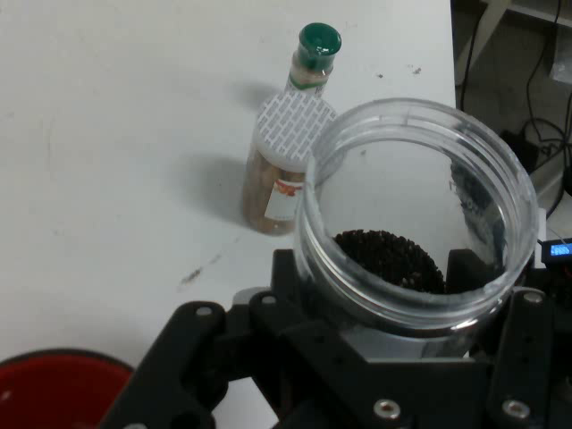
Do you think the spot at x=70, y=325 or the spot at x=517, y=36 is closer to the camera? the spot at x=70, y=325
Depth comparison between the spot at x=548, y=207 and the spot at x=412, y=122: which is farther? the spot at x=548, y=207
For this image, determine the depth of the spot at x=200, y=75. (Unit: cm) 55 centimetres
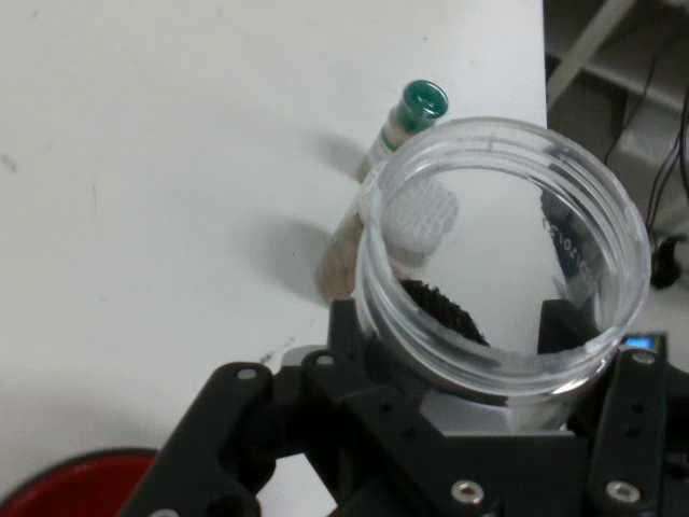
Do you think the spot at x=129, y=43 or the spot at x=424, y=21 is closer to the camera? the spot at x=129, y=43
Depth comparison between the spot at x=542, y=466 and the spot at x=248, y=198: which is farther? the spot at x=248, y=198
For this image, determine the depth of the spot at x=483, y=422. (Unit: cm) 15 centimetres
